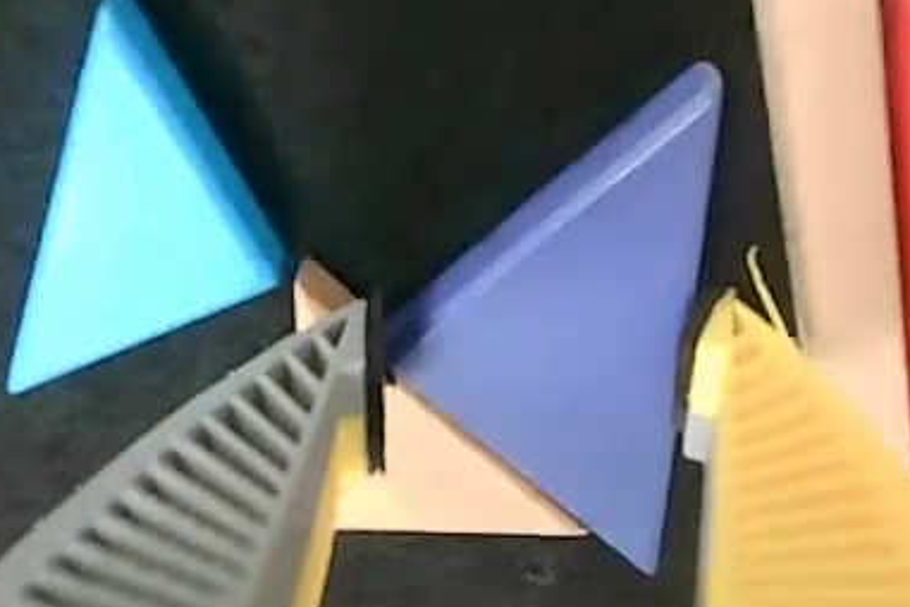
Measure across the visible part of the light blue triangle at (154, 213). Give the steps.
Real size ≈ 2.4 cm
Edge pixels: (53, 188), (282, 245)
Size in the image = √((282 - 53)² + (245 - 188)²) = 236 px
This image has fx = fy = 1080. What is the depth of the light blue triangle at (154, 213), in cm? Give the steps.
Depth = focal length × real size / size in the image = 1080 × 2.4 / 236 = 11.0 cm
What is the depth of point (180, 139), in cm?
10.7
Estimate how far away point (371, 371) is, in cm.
11.4
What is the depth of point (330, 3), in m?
0.108
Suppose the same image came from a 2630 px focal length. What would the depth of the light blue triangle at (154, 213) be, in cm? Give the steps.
Depth = focal length × real size / size in the image = 2630 × 2.4 / 236 = 26.7 cm
